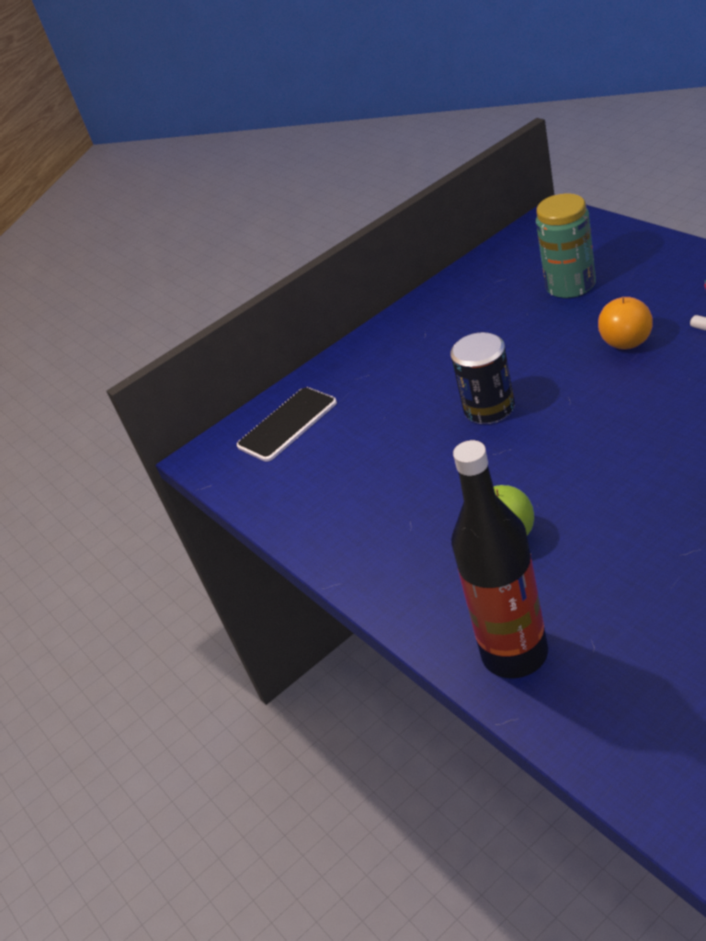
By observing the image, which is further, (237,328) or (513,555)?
(237,328)

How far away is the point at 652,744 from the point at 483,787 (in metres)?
0.757

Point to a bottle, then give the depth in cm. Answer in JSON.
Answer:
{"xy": [496, 572], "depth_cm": 103.1}

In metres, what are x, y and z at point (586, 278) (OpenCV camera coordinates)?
(0.364, -0.299, 1.630)

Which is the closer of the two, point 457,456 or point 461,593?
point 457,456

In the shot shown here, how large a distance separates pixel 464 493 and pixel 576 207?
2.430 feet

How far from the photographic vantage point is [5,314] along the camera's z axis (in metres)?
3.463

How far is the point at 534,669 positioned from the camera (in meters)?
1.139

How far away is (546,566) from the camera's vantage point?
1.250m

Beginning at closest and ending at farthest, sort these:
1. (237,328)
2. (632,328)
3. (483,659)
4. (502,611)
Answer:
(502,611) → (483,659) → (632,328) → (237,328)

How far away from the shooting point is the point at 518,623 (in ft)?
3.558

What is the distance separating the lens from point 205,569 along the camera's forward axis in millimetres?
1752

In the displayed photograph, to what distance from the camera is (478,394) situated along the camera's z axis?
4.709 feet

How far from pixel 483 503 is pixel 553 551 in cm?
29.8

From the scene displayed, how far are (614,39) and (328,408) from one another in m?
2.466

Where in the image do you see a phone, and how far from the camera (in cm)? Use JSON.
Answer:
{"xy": [286, 424], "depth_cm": 157.3}

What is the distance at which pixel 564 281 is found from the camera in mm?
1628

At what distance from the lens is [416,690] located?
1930 millimetres

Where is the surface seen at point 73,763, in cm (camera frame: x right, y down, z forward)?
(-53.6, 56.1, 199.9)
